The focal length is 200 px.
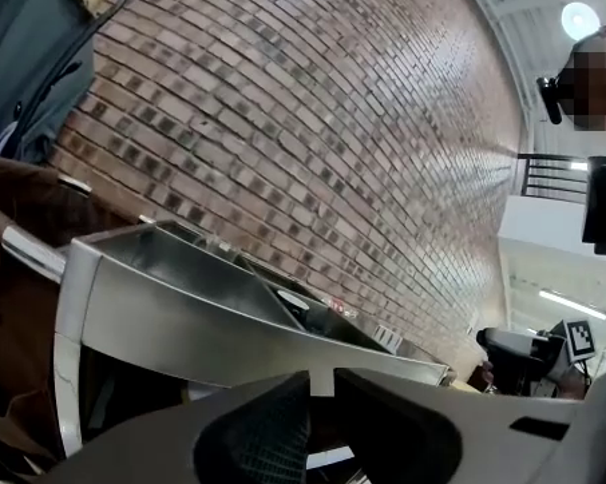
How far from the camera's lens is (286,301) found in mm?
346

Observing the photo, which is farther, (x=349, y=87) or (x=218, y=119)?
(x=349, y=87)

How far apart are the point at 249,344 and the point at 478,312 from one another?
2875 mm

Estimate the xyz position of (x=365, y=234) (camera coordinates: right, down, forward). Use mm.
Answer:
(275, -36, 863)

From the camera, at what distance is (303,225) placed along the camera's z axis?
0.733 meters

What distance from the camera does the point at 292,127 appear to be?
0.659 metres

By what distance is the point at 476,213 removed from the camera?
1.357 meters

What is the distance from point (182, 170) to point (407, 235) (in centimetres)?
101.4

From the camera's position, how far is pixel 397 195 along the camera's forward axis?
3.001ft

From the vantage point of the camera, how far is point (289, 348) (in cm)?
18.9

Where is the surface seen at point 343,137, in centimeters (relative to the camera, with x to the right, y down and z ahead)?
(14.7, -41.0, 74.2)

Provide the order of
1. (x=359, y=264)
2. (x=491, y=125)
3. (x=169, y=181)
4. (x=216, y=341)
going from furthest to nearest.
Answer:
1. (x=491, y=125)
2. (x=359, y=264)
3. (x=169, y=181)
4. (x=216, y=341)

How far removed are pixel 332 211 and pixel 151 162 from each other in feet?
2.025

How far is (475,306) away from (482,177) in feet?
4.802

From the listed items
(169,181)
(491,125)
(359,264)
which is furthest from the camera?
(491,125)

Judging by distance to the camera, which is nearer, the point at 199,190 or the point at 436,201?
the point at 199,190

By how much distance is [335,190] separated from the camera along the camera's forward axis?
0.766 m

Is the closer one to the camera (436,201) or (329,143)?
(329,143)

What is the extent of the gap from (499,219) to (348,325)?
98.67 inches

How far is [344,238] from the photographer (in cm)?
81.9

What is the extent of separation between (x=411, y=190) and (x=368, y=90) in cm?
51.8

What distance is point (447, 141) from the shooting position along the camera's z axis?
1.040m

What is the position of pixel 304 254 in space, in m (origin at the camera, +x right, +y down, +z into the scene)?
(0.004, 0.047, 0.751)
